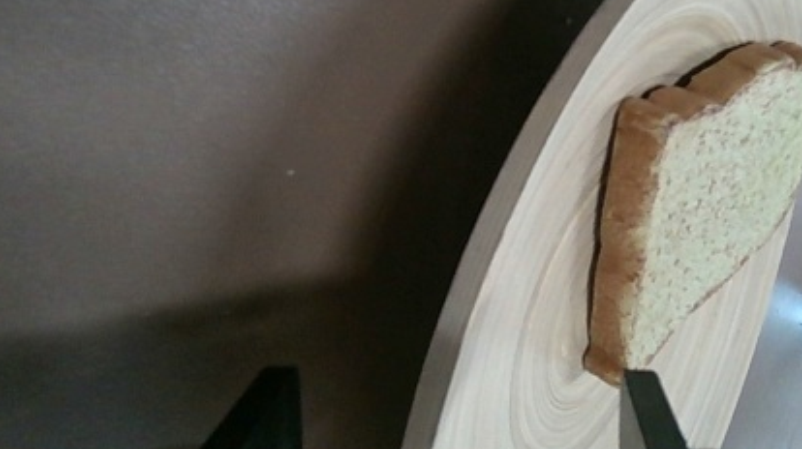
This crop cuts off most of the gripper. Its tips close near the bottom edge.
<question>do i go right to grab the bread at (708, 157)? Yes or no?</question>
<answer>Yes</answer>
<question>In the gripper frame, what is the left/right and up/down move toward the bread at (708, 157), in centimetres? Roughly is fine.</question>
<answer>Right: 8 centimetres, then up: 5 centimetres</answer>
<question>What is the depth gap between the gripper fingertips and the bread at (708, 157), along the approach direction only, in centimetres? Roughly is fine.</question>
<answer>Approx. 11 centimetres</answer>
